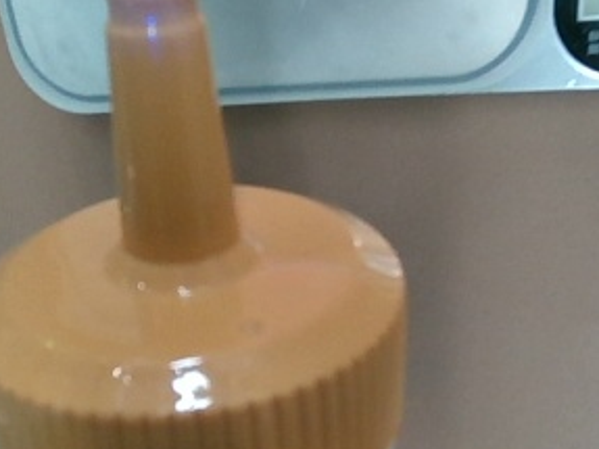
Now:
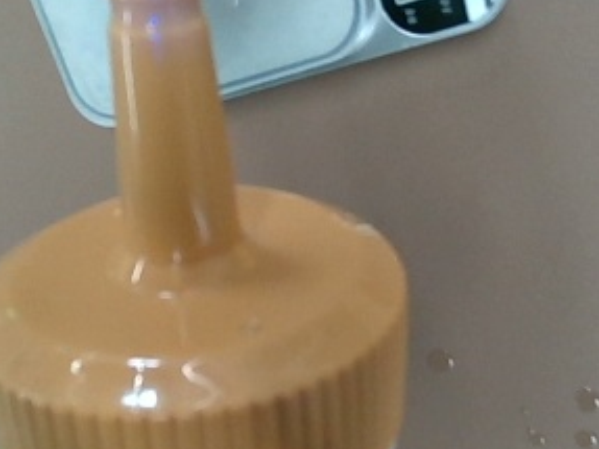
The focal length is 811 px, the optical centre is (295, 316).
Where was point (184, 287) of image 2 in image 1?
moved
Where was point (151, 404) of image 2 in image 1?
moved
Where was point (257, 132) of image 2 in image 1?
[290, 151]
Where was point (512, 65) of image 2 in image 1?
out of view
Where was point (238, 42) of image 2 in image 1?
[318, 27]
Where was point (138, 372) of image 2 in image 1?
moved
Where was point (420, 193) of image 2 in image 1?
[509, 281]
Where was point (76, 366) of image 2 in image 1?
moved
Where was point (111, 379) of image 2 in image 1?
moved
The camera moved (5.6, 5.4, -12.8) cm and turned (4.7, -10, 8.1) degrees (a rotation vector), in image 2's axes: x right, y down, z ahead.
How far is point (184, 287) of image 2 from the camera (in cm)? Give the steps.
Match in image 1: it moved, so can't triangulate
Estimated depth ≈ 9.2 cm
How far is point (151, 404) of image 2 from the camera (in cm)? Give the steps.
Match in image 1: it moved, so can't triangulate
Estimated depth ≈ 7.8 cm
